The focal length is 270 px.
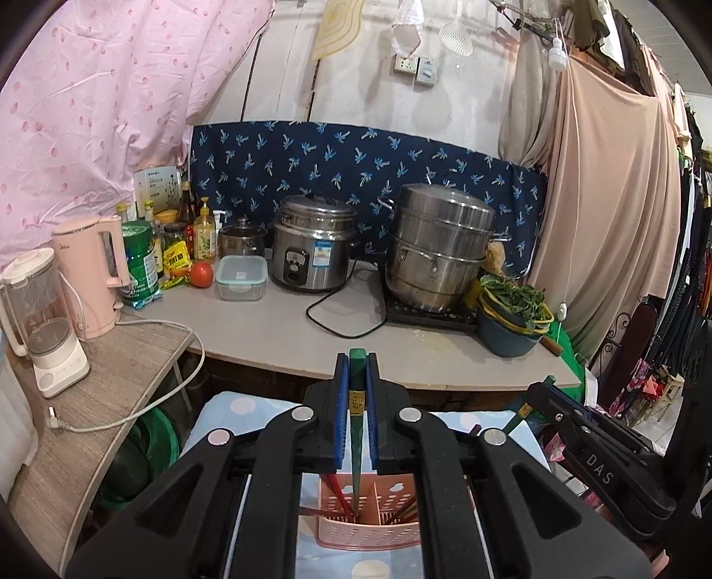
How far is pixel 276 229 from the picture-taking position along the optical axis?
2.471ft

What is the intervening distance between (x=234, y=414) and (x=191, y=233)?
65.6cm

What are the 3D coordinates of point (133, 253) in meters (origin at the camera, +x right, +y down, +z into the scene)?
(-0.545, -0.086, 0.498)

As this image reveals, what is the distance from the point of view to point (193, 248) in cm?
81.6

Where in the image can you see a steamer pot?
(438, 247)

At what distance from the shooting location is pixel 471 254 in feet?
2.19

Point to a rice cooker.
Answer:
(314, 243)

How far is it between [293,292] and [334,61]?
0.93 metres

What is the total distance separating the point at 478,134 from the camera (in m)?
0.95

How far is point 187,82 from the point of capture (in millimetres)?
589

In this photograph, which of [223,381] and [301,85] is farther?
[301,85]

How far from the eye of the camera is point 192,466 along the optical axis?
0.05 metres

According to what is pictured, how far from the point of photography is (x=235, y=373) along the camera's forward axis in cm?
68.0

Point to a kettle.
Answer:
[91, 276]

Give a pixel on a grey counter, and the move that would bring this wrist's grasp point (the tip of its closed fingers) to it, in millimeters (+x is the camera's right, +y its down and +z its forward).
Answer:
(285, 330), offset (-170, 64, 503)

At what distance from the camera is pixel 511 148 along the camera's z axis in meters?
0.92

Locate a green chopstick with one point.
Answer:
(356, 446)

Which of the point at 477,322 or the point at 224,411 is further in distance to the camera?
the point at 477,322

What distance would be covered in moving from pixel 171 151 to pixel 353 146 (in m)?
0.70

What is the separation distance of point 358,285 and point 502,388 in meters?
0.56

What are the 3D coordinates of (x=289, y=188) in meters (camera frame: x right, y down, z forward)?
(-0.253, -0.376, 0.952)

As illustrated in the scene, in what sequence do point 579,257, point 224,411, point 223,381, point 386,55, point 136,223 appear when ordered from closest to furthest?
point 224,411 → point 136,223 → point 223,381 → point 386,55 → point 579,257

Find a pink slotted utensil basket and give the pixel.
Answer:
[370, 530]
